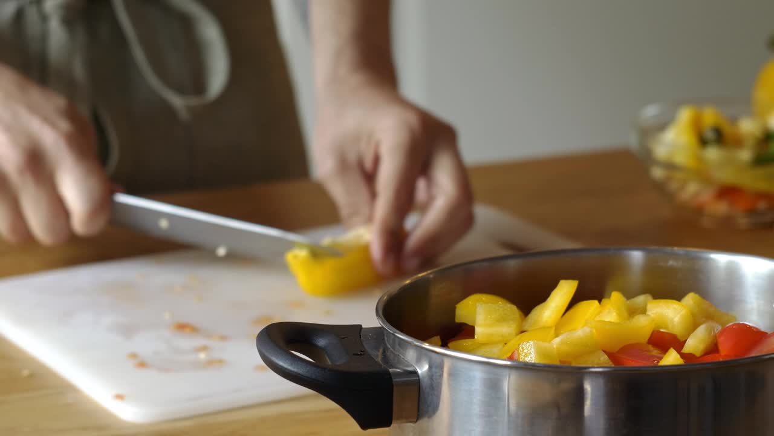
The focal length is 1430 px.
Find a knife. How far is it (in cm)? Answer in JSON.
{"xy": [208, 229], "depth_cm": 106.3}
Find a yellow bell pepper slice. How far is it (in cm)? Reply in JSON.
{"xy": [334, 267], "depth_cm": 100.8}
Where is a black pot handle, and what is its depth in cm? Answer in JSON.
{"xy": [331, 367], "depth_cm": 67.6}
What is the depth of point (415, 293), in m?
0.738
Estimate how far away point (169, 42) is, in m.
1.289
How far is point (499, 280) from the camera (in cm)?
76.7
